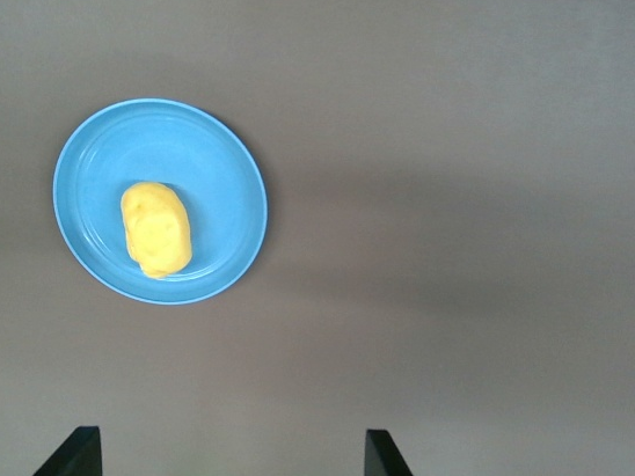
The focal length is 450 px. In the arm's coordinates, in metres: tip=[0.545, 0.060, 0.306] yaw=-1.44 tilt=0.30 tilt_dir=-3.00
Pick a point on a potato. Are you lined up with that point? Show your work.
Potato: at (155, 229)
Spot straight below the gripper: (250, 217)
Gap right in the image ≈ -0.083 m
Gap up in the image ≈ 0.000 m
Image right, in the arm's axes = (cos(yaw), sin(yaw)) = (cos(-1.44), sin(-1.44)) = (0.130, -0.991)
Image up, in the arm's axes = (-sin(yaw), cos(yaw)) = (0.991, 0.130)
Move = gap right × image right + gap up × image up = -0.083 × (0.130, -0.991) + 0.000 × (0.991, 0.130) = (-0.011, 0.082) m
New position = tip + move = (0.545, 0.060) + (-0.011, 0.082) = (0.534, 0.142) m
Distance to move = √((-0.011)² + 0.082²) = 0.083 m
Lined up (within 0.02 m)? 0.083 ≥ 0.02, so no
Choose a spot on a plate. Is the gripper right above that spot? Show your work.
Plate: at (224, 182)
Spot straight below the gripper: (250, 217)
Gap right in the image ≈ -0.024 m
Gap up in the image ≈ 0.032 m
Image right, in the arm's axes = (cos(yaw), sin(yaw)) = (cos(-1.44), sin(-1.44)) = (0.130, -0.991)
Image up, in the arm's axes = (-sin(yaw), cos(yaw)) = (0.991, 0.130)
Move = gap right × image right + gap up × image up = -0.024 × (0.130, -0.991) + 0.032 × (0.991, 0.130) = (0.029, 0.028) m
New position = tip + move = (0.545, 0.060) + (0.029, 0.028) = (0.574, 0.088) m
Distance to move = √(0.029² + 0.028²) = 0.040 m
Lined up (within 0.02 m)? 0.040 ≥ 0.02, so no
